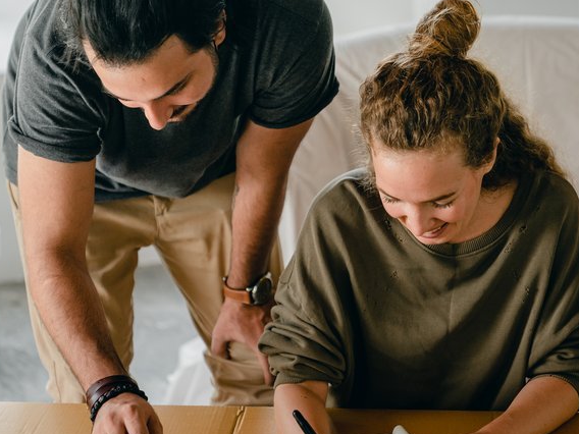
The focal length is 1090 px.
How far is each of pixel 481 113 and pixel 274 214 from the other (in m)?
0.53

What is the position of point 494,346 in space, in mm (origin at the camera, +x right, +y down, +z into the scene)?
(262, 165, 1389)

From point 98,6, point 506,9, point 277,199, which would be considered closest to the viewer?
point 98,6

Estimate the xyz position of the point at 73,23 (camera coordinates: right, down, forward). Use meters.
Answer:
(-0.24, -0.22, 1.22)

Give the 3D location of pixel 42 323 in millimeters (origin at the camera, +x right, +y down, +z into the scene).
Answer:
(-389, 168, 1716)

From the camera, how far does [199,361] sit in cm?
241

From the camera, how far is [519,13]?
9.49ft

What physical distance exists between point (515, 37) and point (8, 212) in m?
1.57

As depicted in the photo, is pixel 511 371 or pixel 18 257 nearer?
pixel 511 371

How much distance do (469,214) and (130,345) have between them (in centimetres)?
79

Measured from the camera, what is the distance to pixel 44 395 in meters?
2.62

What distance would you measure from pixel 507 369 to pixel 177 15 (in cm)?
62

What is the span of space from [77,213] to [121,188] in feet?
0.77

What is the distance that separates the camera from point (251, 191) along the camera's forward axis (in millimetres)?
1690

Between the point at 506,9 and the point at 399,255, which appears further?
the point at 506,9

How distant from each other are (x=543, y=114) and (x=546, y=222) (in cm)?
109

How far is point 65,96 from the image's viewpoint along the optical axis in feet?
4.49

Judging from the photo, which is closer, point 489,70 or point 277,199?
point 489,70

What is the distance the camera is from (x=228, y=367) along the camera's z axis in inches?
71.7

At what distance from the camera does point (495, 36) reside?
2473 mm

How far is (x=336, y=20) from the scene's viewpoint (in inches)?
125

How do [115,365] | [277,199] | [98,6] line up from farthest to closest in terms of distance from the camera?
[277,199], [115,365], [98,6]

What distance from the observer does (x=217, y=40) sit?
1322 millimetres
